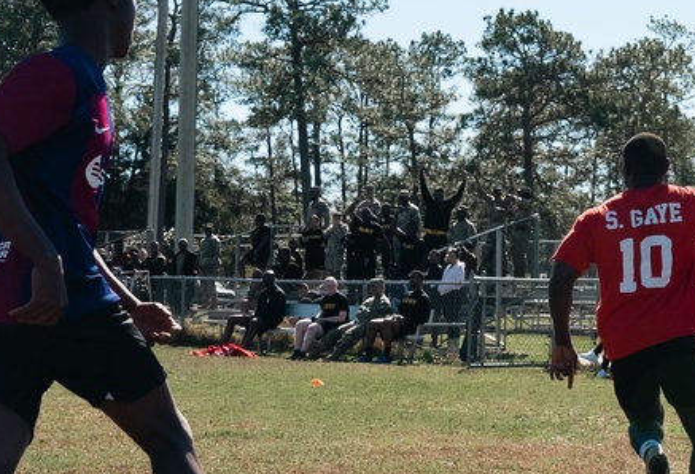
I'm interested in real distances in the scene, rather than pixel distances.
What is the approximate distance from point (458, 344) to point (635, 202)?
15.2m

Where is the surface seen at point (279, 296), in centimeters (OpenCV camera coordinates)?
(-113, 100, 2291)

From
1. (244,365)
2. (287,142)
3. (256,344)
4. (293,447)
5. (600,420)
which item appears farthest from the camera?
(287,142)

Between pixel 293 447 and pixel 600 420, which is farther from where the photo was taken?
pixel 600 420

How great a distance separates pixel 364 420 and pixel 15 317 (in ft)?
26.0

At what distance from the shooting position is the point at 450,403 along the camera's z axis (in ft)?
43.8

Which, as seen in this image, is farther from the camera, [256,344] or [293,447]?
[256,344]

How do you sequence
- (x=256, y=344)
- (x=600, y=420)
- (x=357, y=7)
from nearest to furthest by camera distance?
(x=600, y=420) → (x=256, y=344) → (x=357, y=7)

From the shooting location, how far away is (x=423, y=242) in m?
23.8

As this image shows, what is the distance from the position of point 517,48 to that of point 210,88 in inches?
588

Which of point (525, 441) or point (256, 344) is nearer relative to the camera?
point (525, 441)

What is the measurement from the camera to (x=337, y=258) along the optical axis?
27233 mm

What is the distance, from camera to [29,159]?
3968 millimetres

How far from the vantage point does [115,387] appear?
13.1ft

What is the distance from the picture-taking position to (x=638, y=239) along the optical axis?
6.33 metres

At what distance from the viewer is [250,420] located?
11412 millimetres

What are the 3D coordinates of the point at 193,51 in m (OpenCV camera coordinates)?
(-3.16, -3.82, 28.81)

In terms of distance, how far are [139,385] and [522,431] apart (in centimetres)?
713

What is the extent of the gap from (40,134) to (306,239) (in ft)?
70.0

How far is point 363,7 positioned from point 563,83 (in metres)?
8.71

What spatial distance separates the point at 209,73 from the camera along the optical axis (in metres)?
61.4

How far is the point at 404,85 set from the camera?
57771 millimetres

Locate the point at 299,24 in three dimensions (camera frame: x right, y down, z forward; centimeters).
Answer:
(-186, -847, 5541)
